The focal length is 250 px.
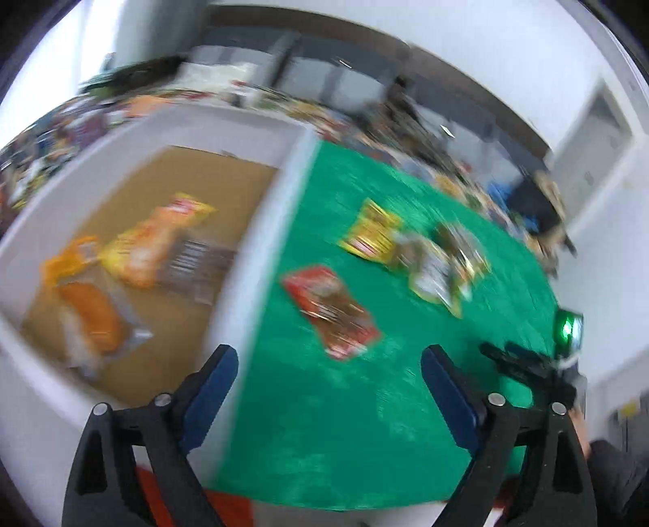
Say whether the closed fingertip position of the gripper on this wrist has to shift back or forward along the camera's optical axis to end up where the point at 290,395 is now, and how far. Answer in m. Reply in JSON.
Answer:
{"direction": "forward", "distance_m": 0.095}

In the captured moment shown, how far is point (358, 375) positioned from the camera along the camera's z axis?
0.858 feet

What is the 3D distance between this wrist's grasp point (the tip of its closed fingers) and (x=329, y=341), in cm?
14.9

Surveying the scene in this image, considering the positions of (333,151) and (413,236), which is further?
(333,151)

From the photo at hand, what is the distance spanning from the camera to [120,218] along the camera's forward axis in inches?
10.44

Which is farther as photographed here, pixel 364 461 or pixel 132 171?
pixel 132 171

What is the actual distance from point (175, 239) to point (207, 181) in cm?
15.8

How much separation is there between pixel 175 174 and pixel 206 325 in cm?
29.5

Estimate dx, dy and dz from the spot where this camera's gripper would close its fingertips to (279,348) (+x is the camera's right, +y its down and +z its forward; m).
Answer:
(-0.051, 0.039, 0.122)

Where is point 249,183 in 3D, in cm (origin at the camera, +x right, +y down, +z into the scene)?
(-13.5, -16.5, 39.6)

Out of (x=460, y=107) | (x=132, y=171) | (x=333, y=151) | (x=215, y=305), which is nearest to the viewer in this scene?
(x=215, y=305)

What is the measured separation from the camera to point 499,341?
1.218 ft

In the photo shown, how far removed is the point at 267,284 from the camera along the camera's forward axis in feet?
0.960

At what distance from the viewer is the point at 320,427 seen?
8.44 inches

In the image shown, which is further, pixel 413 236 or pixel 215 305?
pixel 413 236

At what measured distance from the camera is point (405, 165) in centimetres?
89.1

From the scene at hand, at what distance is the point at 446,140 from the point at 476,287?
3.580 ft

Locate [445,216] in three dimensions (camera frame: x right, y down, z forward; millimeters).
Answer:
(297, -157, 571)

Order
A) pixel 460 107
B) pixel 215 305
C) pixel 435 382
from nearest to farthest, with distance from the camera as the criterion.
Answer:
pixel 435 382 → pixel 215 305 → pixel 460 107

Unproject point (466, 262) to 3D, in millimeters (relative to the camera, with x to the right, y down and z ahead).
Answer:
(256, -30, 414)

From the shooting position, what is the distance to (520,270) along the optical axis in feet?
1.911

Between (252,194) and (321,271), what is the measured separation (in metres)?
0.179

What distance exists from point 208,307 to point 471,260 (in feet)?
1.434

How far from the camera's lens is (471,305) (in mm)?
398

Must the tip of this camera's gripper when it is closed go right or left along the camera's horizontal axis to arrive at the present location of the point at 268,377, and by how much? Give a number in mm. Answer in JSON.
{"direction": "left", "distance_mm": 58}

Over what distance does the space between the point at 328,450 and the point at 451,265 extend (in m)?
0.347

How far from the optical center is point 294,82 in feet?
3.267
